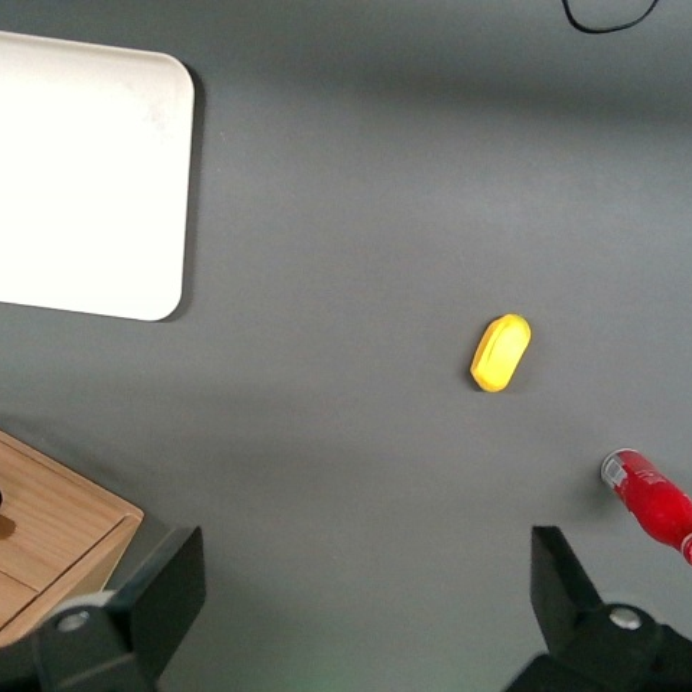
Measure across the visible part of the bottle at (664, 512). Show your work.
True size: about 4.9 cm
Edges: (646, 532), (683, 494)
Size in the image = sqrt((683 - 646)^2 + (532 - 494)^2) = 53 px
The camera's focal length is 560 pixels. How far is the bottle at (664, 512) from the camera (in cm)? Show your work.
Depth = focal length * true size / size in the image = 560 * 4.9 / 53 = 51.8 cm
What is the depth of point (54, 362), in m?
0.601
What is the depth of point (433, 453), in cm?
62.3
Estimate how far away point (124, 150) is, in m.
0.562
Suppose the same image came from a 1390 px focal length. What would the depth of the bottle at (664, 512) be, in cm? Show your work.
Depth = focal length * true size / size in the image = 1390 * 4.9 / 53 = 128.5 cm
